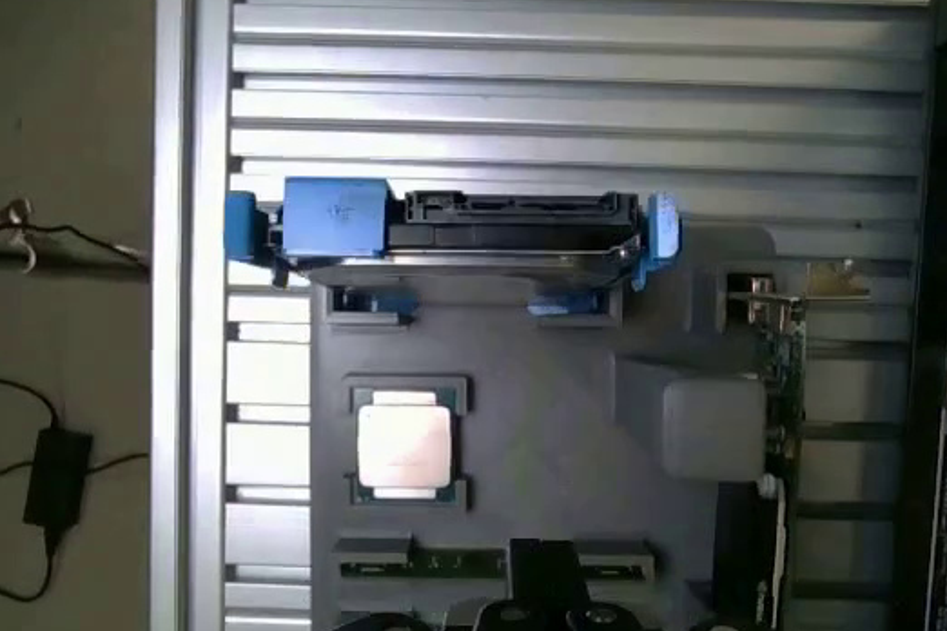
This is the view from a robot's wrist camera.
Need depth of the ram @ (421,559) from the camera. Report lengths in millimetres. approximately 334 mm
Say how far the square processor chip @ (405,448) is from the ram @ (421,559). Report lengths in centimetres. approximately 5.5 cm
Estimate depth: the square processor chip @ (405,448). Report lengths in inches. approximately 12.7 in
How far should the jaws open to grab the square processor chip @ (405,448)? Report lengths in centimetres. approximately 4.3 cm
